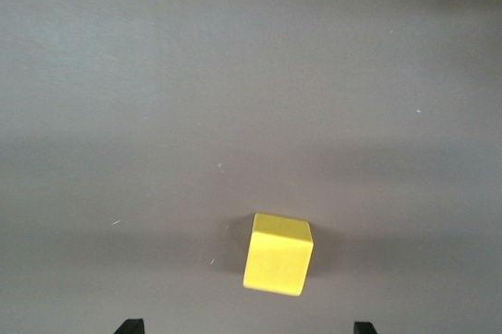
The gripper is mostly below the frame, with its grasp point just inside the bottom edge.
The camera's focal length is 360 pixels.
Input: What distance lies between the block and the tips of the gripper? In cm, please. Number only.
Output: 12.2
